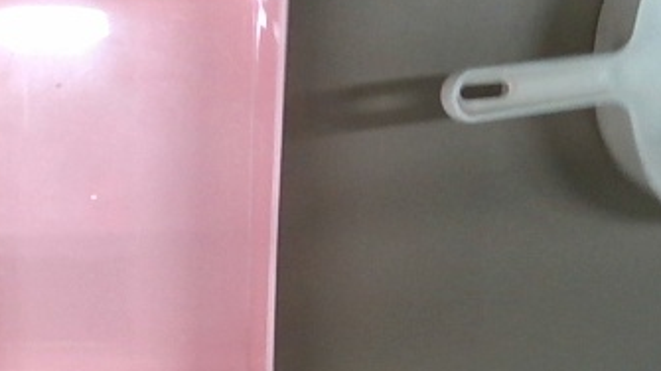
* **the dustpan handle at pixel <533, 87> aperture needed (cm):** 3.1
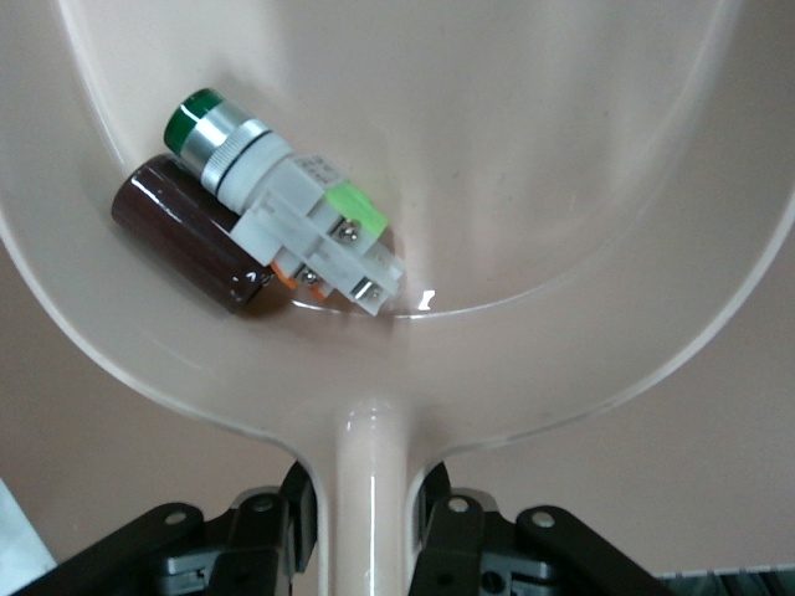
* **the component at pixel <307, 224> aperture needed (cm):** 3.7
